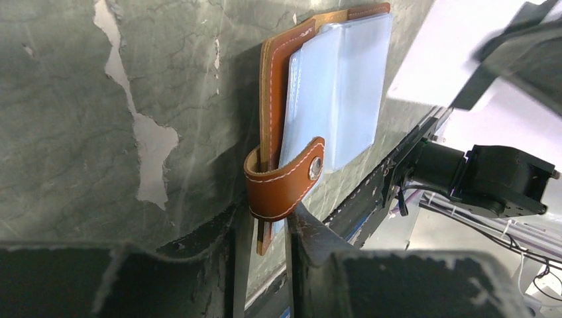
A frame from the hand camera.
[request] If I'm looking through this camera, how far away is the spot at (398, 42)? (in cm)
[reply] 24.7cm
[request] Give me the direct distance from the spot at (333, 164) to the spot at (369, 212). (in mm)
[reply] 196mm
